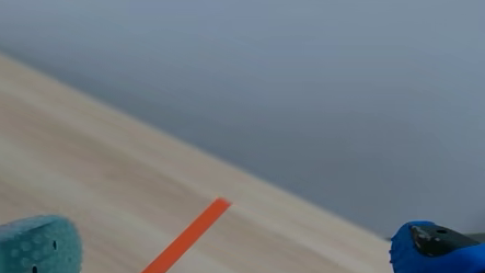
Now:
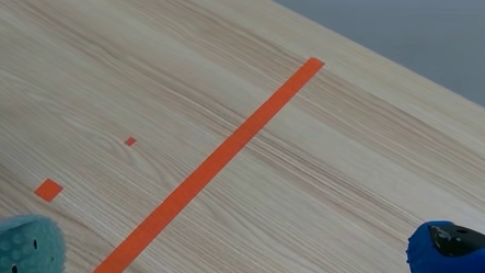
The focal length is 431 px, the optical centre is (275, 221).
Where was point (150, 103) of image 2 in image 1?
hidden
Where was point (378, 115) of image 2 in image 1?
[283, 255]
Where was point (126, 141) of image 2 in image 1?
out of view
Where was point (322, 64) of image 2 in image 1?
[229, 203]
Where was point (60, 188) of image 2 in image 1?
out of view
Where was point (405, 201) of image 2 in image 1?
out of view
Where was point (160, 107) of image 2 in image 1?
hidden
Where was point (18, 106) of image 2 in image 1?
out of view
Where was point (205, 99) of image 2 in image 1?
[104, 246]
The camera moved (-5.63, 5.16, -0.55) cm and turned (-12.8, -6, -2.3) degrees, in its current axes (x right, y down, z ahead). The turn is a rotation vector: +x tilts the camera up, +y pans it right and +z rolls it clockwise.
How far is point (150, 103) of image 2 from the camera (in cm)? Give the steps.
Match in image 1: hidden, so can't triangulate
Depth ≈ 46.2 cm
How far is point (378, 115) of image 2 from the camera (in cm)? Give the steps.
Match in image 1: (283, 255)
Lens distortion: small
With the camera's turn undone = (283, 255) rotated by (12.8, 6, 2.3) degrees = (329, 159)
Disparity in x = 329 - 378 = -49 px
Pixels from centre = 329 - 275 = 54 px
Depth = (focal length * move right - pixels from centre * move ahead) / disparity = (431 * (-5.63) - 54 * (-0.55)) / (-49) = (-2426.53 - (-29.7)) / (-49) = -2396.83 / (-49) = 48.9 cm
